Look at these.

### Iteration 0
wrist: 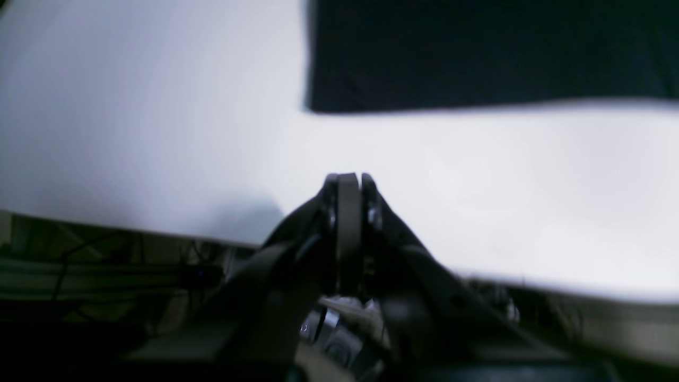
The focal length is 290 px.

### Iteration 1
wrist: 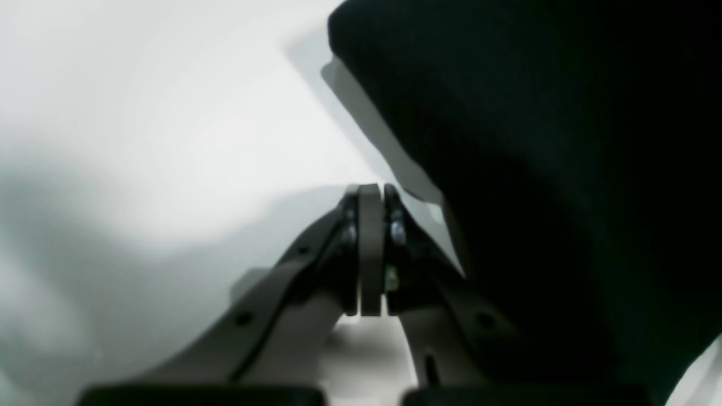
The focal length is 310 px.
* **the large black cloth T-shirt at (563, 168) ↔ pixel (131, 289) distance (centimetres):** 18
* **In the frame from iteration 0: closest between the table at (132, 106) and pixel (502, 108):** pixel (502, 108)
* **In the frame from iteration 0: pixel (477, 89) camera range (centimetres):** 17
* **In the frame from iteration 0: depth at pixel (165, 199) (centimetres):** 21
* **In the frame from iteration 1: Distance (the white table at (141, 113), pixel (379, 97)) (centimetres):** 9
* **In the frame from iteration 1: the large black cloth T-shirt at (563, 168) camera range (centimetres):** 13
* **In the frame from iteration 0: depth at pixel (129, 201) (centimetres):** 21
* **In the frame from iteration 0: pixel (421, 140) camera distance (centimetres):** 17
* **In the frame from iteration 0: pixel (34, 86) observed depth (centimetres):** 28
